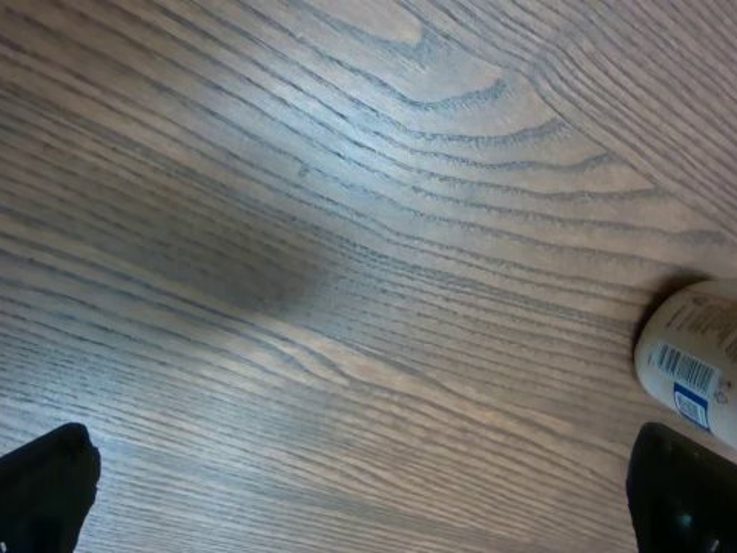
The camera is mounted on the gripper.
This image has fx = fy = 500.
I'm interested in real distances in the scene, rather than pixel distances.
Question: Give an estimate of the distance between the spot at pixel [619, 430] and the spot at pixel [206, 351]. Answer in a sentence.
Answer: Going straight from the spot at pixel [619, 430] to the spot at pixel [206, 351] covers 22.1 cm.

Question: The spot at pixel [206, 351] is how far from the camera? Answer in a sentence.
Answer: The spot at pixel [206, 351] appears at a camera distance of 19.3 cm.

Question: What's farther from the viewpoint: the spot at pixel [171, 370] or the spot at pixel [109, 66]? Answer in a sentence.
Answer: Of the spot at pixel [171, 370] and the spot at pixel [109, 66], the camera is farther from the spot at pixel [171, 370].

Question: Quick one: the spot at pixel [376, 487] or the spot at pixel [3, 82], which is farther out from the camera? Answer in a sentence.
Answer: Checking the spot at pixel [3, 82] against the spot at pixel [376, 487], the farther from the camera turns out to be the spot at pixel [376, 487].

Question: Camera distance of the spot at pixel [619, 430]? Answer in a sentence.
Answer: From the lens, the spot at pixel [619, 430] is about 27.4 cm away.

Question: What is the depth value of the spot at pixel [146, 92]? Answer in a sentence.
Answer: The estimated depth of the spot at pixel [146, 92] from the camera is 16.0 cm.

